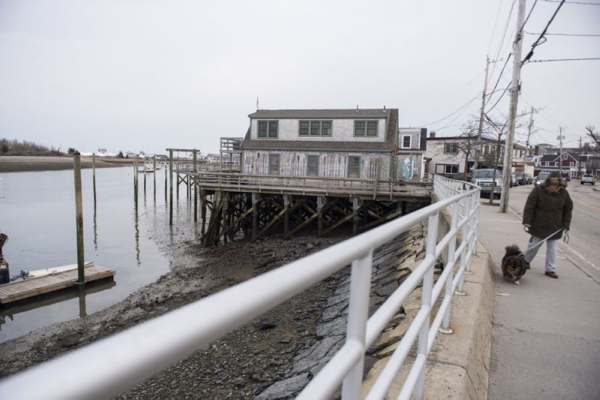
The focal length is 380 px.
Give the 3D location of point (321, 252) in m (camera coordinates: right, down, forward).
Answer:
(0.06, 0.14, 1.01)

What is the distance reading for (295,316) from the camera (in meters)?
8.88

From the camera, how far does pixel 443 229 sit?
8.05 m

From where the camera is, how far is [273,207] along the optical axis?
2258 cm

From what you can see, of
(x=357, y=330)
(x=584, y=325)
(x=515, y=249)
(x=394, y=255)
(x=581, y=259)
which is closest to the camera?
(x=357, y=330)

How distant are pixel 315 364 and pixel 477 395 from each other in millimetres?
3461

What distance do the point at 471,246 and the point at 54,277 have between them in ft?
43.8

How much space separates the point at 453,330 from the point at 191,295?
987cm

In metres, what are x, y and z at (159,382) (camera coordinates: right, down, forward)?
(-2.44, 3.17, 6.54)

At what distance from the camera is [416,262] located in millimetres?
7414

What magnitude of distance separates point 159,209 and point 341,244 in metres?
35.2

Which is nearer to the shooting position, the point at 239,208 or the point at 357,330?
the point at 357,330

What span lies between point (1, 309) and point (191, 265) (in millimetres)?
6441

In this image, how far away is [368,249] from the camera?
3.86 ft

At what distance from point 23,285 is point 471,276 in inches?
515

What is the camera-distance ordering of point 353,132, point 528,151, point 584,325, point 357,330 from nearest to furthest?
point 357,330
point 584,325
point 353,132
point 528,151

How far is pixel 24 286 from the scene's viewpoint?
38.8 feet

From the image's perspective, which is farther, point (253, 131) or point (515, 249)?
point (253, 131)

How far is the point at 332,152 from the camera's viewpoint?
81.3 feet

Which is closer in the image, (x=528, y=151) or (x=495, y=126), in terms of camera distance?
(x=495, y=126)

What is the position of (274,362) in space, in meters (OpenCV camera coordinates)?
(-0.45, 2.90, 6.73)

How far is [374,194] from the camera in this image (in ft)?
59.4

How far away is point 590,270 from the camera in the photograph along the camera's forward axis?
6605 millimetres
